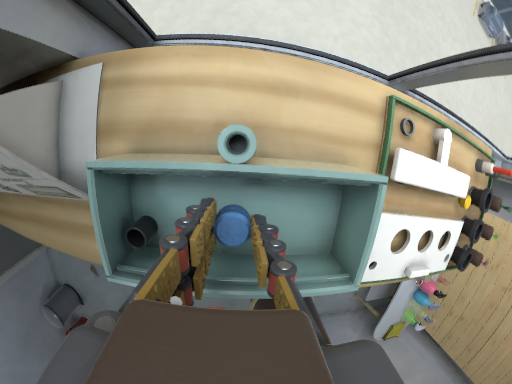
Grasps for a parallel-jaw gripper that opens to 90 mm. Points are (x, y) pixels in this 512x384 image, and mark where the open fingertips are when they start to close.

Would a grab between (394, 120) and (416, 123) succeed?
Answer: Yes

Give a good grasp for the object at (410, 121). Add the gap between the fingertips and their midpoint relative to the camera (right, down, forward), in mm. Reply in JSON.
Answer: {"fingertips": [[397, 118], [414, 135]], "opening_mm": 43, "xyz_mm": [215, -92, 232]}

